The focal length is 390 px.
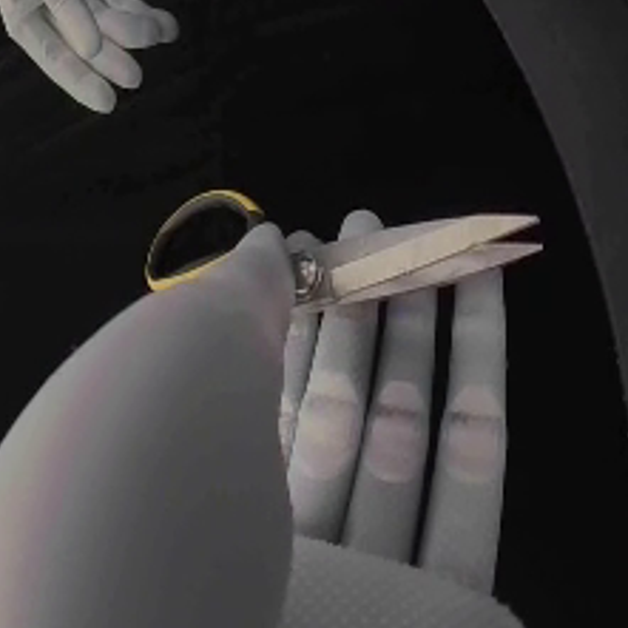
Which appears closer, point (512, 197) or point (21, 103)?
point (512, 197)

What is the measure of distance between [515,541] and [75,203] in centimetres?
86.5

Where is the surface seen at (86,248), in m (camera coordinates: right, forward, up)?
(-0.412, 0.625, 0.103)

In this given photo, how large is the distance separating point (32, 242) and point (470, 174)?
0.82 meters

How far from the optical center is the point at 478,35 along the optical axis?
662 mm

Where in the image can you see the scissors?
[359, 257]

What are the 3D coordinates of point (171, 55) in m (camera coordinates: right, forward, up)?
(-0.282, 0.737, 0.458)

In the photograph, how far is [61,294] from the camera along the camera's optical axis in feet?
1.98

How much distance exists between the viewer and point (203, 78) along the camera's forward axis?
70.3 cm

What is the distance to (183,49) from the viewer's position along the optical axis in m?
0.74

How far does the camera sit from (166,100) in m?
0.70

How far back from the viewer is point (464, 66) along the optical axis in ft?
2.11

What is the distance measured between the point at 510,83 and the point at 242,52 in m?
0.50

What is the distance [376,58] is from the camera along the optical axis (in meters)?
0.67

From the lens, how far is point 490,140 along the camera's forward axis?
0.60m

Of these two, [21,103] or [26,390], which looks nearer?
[26,390]

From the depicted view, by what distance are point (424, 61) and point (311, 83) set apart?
20.9 cm
